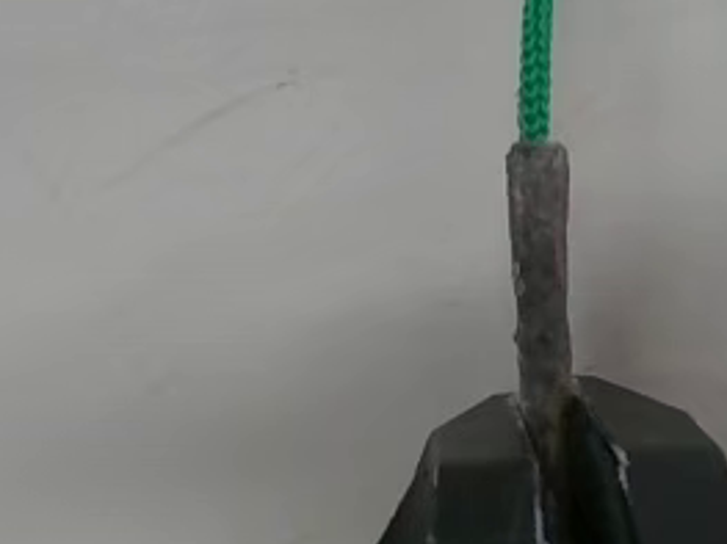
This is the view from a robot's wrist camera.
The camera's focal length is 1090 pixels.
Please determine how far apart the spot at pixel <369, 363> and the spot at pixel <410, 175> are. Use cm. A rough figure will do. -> 2
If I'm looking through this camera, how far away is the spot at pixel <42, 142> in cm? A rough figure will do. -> 11
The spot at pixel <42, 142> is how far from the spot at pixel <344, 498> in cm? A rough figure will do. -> 4
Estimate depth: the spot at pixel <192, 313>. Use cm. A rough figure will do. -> 10
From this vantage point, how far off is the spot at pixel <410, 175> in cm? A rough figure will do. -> 10
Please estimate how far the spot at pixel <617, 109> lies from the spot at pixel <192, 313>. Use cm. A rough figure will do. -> 4
